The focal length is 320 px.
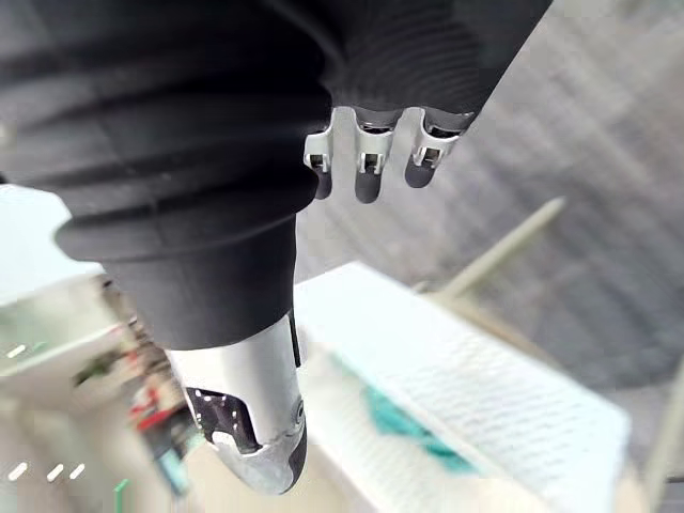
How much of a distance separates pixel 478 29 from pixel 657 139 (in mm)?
610

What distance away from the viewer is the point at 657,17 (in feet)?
1.369

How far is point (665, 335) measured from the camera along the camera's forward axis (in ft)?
1.823

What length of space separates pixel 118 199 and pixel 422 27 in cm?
7.1

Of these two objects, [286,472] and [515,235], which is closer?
[286,472]

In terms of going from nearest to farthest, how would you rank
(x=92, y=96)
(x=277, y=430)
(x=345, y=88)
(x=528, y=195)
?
1. (x=92, y=96)
2. (x=345, y=88)
3. (x=277, y=430)
4. (x=528, y=195)

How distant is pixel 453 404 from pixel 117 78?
267 mm

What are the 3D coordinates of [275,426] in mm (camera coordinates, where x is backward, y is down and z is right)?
(-105, 51, -19)

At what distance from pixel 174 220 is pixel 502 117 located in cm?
70.5

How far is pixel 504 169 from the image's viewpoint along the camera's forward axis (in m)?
0.644

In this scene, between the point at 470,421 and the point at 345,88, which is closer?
the point at 345,88

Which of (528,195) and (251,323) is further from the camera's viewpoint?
(528,195)

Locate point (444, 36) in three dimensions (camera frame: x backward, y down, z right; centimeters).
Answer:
(-7.2, -5.2, 2.4)

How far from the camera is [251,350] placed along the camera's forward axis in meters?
0.090

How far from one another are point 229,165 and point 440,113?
2.96 inches

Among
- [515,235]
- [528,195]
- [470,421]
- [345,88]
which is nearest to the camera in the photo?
[345,88]

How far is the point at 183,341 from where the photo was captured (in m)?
0.085

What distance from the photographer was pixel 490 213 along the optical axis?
705 mm

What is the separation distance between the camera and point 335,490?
1.804 ft

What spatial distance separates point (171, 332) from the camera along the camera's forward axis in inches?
3.30

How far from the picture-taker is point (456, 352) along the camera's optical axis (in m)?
0.284

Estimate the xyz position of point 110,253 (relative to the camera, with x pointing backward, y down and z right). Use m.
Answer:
(-0.070, -0.004, -0.049)
